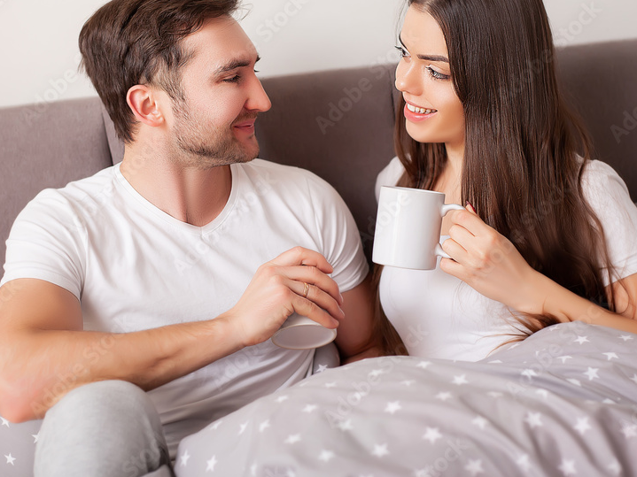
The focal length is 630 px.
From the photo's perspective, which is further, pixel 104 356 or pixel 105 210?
pixel 105 210

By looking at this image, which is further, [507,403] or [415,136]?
[415,136]

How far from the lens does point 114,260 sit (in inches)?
45.5

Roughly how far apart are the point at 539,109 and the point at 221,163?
0.61 metres

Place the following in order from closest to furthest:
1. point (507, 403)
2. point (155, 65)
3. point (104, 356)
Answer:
point (507, 403), point (104, 356), point (155, 65)

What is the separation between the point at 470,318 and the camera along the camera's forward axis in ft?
3.88

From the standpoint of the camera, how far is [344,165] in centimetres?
144

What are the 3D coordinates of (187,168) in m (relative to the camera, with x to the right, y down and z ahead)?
(-0.26, -0.14, 1.23)

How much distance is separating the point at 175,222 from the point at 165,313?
178mm

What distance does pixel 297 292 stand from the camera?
1.05 metres

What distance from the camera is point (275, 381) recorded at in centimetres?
123

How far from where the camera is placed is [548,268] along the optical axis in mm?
1177

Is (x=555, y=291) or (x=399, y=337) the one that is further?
(x=399, y=337)

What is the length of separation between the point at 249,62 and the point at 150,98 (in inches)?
8.1

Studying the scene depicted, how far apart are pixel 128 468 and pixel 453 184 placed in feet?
2.69

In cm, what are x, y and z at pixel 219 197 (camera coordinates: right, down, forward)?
(-20, -8, 127)

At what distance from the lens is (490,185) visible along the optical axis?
117 cm

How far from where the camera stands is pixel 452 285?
3.93ft

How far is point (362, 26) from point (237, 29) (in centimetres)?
41

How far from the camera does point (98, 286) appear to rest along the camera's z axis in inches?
44.6

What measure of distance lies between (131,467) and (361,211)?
2.72 ft

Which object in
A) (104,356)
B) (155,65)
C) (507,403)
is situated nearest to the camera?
(507,403)

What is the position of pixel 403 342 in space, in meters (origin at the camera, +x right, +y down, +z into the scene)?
(0.18, 0.21, 1.31)
